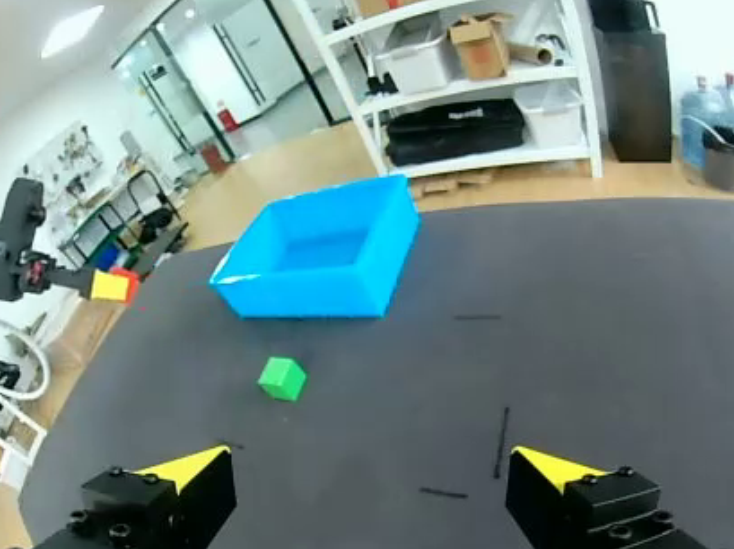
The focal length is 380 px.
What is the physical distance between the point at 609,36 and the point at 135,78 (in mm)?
4883

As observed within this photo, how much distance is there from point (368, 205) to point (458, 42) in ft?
4.11

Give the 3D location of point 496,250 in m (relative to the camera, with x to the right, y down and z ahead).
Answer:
(0.139, -0.028, 0.396)

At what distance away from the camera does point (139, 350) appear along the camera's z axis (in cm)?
57.0

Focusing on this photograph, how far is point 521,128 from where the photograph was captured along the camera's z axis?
5.434ft

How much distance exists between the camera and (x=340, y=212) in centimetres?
51.1

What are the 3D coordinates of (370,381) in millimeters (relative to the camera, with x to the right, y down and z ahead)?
(3, 97, 336)

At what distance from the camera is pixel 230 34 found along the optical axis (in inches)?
127.10

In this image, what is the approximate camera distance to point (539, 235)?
0.39 metres

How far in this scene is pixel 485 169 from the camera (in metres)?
1.86

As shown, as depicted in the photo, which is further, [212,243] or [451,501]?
[212,243]

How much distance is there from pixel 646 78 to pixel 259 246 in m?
1.77

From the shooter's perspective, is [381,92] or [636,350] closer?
[636,350]

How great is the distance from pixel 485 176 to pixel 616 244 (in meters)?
1.60

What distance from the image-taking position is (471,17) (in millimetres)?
1318

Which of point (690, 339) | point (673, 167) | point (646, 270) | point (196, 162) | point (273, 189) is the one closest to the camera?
point (690, 339)

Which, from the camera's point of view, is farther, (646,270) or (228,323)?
(228,323)

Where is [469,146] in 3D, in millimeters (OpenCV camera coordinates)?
(498, -651, 1779)

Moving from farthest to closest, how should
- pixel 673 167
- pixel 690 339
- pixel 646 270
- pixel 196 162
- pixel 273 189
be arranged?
pixel 196 162 > pixel 273 189 > pixel 673 167 > pixel 646 270 > pixel 690 339

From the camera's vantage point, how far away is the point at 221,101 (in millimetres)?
3815

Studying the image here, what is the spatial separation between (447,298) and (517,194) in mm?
1494

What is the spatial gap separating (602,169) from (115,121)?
499.8cm

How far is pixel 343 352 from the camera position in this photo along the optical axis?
378 millimetres
